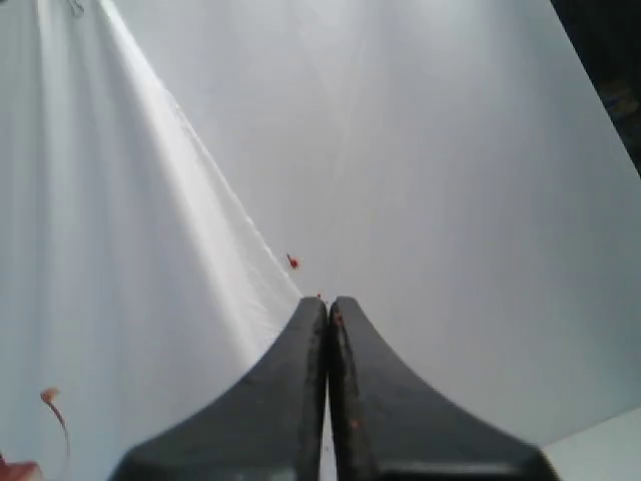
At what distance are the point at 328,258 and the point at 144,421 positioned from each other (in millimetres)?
359

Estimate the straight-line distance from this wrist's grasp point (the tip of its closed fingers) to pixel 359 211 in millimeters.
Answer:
593

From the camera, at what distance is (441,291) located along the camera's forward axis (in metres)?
0.71

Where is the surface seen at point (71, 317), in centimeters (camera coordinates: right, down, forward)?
(-36.1, 14.0, 72.4)

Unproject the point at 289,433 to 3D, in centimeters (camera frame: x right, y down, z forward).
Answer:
(-0.4, 2.6, 6.0)

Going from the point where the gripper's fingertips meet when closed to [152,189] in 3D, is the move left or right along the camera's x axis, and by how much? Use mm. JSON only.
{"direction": "left", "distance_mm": 228}

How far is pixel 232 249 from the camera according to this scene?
2.280ft

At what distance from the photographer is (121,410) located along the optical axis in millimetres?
733

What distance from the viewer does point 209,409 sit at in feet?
0.22

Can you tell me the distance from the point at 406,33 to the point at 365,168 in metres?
0.19

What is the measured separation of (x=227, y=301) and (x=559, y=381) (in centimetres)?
47.7

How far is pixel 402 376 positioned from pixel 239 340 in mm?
614

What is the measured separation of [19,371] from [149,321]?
229mm

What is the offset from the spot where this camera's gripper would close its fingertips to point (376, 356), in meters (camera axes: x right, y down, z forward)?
(0.008, -0.010, -0.033)

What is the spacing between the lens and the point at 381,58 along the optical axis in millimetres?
684

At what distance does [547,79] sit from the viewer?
0.67 meters

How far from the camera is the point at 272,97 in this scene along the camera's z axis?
2.295 ft

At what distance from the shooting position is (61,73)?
0.67 metres

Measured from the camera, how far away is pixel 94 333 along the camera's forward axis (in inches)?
28.45

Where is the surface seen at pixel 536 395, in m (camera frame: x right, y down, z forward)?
(0.307, 0.248, 0.706)

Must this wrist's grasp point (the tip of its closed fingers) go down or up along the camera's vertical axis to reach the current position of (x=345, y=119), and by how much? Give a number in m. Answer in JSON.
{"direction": "up", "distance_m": 0.176}

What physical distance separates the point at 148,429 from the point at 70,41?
553mm
